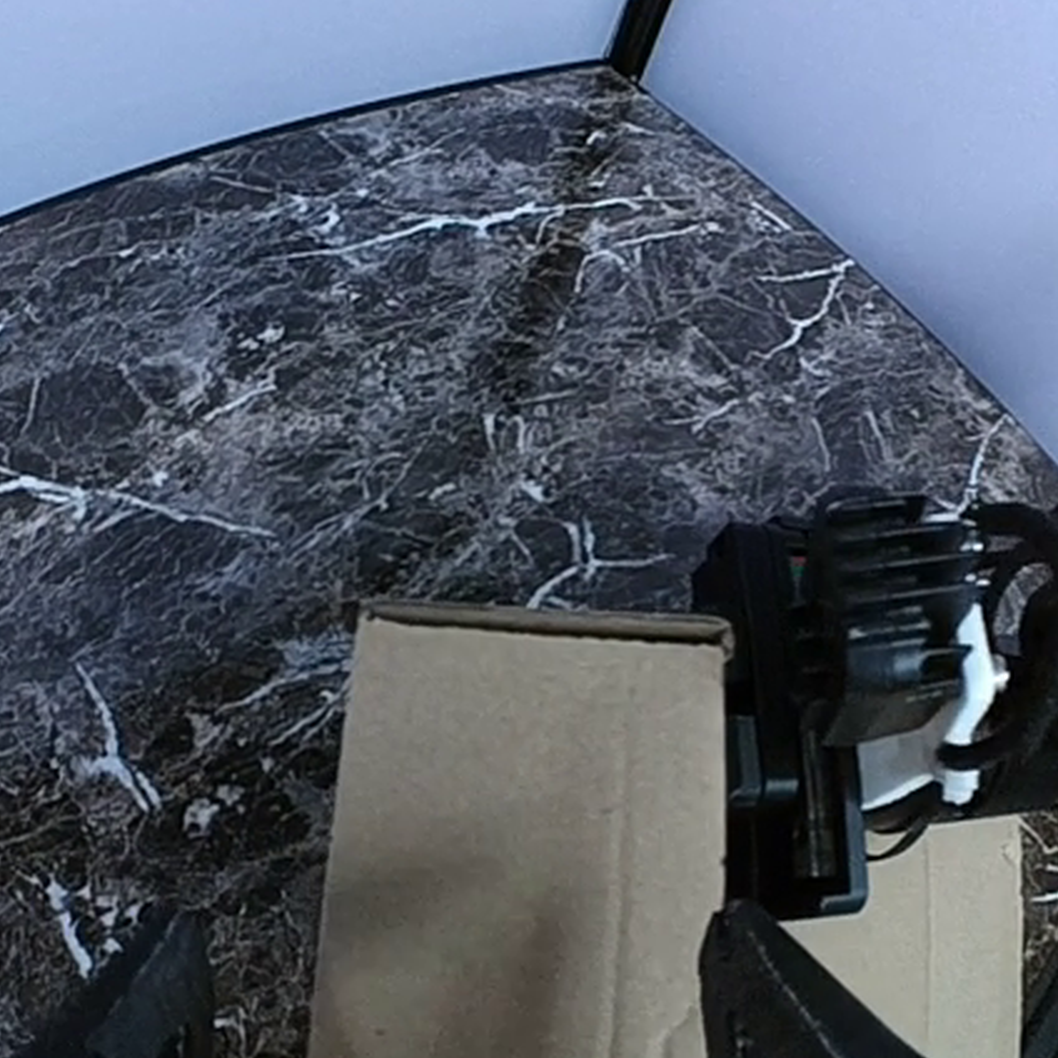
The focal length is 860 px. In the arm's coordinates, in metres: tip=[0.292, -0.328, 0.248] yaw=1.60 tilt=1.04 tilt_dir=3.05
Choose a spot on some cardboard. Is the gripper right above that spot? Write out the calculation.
Cardboard: at (527, 877)
Going straight down, the gripper lands at: (436, 965)
Error right in the image ~ 0.013 m
Error up in the image ~ 0.013 m
Image right, in the arm's axes = (cos(yaw), sin(yaw)) = (cos(1.60), sin(1.60)) = (-0.029, 1.000)
Image up, in the arm's axes = (-sin(yaw), cos(yaw)) = (-1.000, -0.029)
Move = error right * image right + error up * image up = 0.013 * (-0.029, 1.000) + 0.013 * (-1.000, -0.029) = (-0.013, 0.013) m
New position = tip + move = (0.292, -0.328) + (-0.013, 0.013) = (0.279, -0.315) m
Distance to move = sqrt((-0.013)**2 + 0.013**2) = 0.018 m
Lined up (within 0.02 m)? 0.018 < 0.02, so yes
